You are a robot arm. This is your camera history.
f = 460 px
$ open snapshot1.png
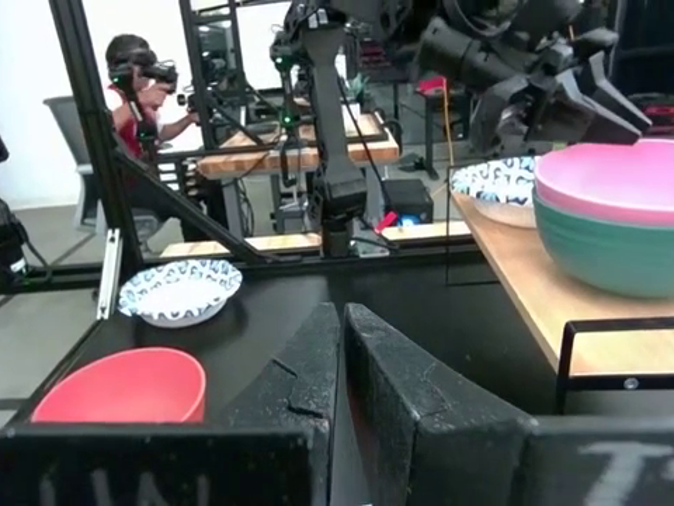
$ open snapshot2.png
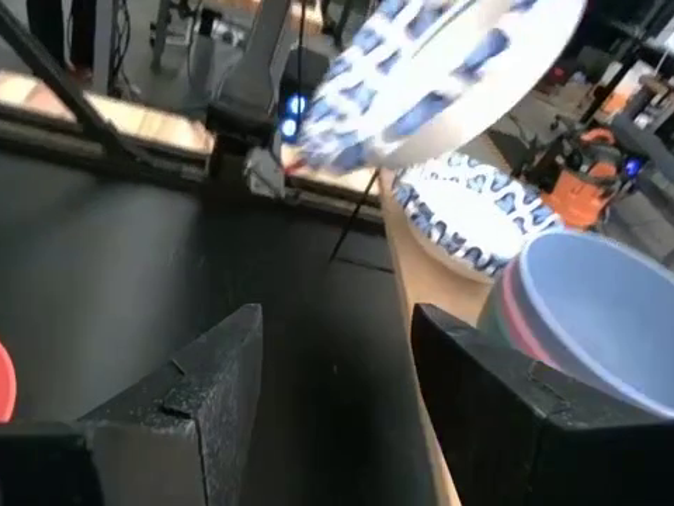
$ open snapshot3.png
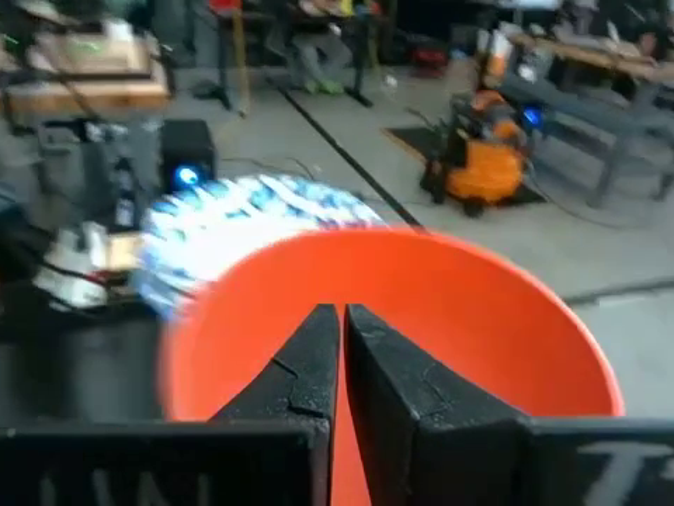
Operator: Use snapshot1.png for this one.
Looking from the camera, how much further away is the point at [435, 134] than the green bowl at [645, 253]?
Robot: 327.5cm.
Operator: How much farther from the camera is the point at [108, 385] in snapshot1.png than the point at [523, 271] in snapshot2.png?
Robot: 14.4cm.
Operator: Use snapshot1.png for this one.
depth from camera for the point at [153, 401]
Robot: 46.3cm.
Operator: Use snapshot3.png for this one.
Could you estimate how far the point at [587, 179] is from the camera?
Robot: 348.9cm.
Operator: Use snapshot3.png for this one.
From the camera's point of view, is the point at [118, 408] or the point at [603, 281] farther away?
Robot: The point at [603, 281].
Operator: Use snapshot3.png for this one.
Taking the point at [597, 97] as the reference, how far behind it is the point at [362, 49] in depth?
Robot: 106.9cm.
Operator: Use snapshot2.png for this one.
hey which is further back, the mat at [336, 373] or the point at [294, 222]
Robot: The point at [294, 222].
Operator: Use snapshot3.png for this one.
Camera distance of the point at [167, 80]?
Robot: 155.2cm.
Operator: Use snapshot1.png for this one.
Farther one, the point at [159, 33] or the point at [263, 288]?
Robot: The point at [159, 33].
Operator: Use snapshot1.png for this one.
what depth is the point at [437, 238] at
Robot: 77.9cm.
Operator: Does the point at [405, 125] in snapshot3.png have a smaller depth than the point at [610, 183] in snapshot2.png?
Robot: No.
